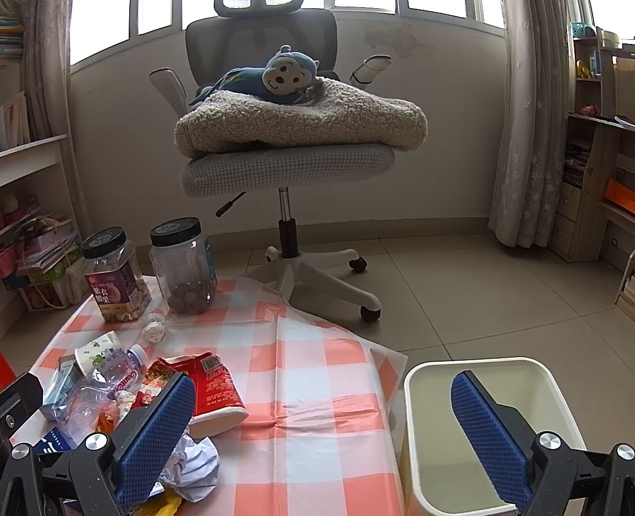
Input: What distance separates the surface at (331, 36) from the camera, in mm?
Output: 890 mm or so.
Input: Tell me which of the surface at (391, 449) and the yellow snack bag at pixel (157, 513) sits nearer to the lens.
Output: The yellow snack bag at pixel (157, 513) is closer to the camera.
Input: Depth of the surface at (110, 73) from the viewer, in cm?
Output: Roughly 101.3 cm from the viewpoint.
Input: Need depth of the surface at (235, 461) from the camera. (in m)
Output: It's roughly 0.281 m from the lens.
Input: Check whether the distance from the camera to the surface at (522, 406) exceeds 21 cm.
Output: Yes.
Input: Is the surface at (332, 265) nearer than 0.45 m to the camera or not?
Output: No.
